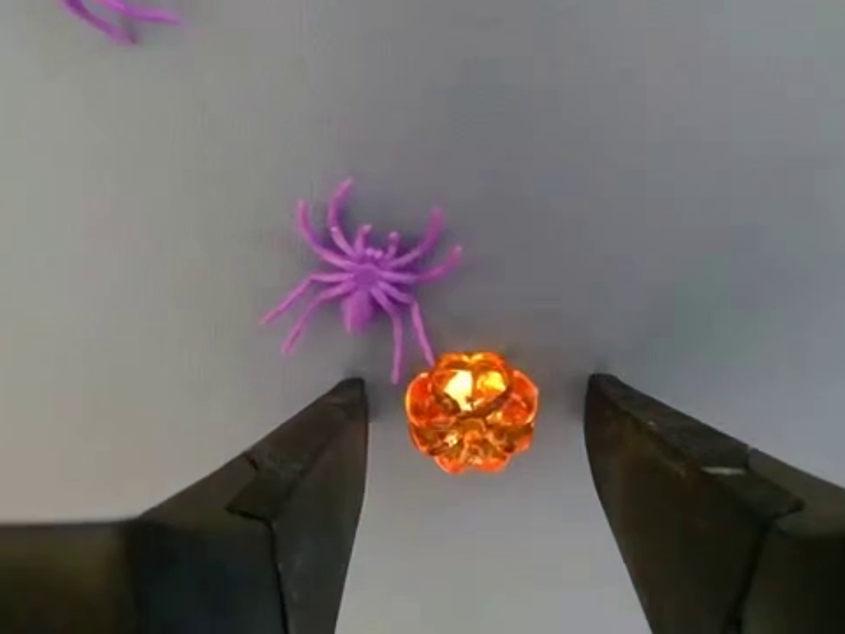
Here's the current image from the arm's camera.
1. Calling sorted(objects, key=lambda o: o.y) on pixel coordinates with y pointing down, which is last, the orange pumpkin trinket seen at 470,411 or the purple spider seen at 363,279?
the orange pumpkin trinket
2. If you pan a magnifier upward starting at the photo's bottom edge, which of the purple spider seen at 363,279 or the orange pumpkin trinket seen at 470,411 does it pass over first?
the orange pumpkin trinket
